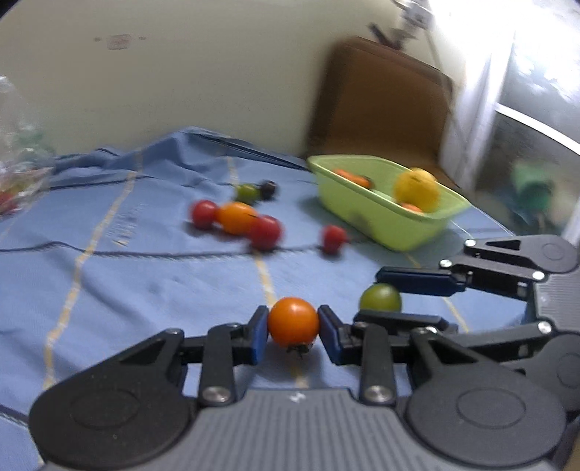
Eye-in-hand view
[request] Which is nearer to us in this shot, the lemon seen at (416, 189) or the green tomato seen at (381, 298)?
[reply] The green tomato.
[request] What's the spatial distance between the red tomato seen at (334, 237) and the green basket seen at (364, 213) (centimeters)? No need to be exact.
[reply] About 5 centimeters.
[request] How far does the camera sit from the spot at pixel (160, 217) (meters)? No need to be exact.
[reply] About 0.25 meters.
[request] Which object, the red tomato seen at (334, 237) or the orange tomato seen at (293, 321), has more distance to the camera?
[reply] The red tomato.
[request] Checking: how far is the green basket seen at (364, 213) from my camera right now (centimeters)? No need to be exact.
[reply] About 27 centimeters.
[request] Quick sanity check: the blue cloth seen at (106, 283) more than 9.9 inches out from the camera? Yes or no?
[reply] No.
